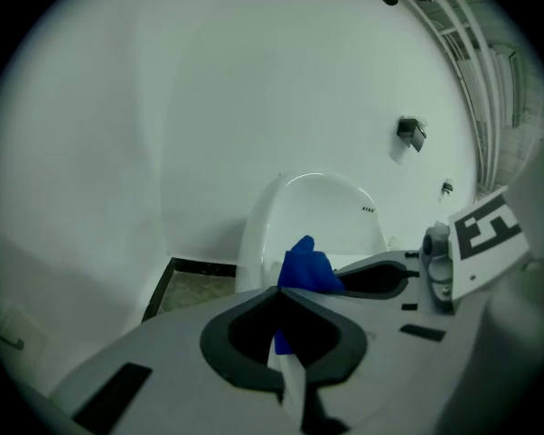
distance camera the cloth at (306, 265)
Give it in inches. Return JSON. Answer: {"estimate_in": 5.2}
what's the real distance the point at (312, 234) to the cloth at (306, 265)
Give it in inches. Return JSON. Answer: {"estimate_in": 6.4}
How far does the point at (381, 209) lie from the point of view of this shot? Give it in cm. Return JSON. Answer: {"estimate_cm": 71.6}
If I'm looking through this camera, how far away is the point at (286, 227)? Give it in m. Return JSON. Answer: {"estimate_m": 0.249}
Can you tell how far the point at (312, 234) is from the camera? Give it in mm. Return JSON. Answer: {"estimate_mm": 287}
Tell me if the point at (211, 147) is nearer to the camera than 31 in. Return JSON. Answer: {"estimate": true}
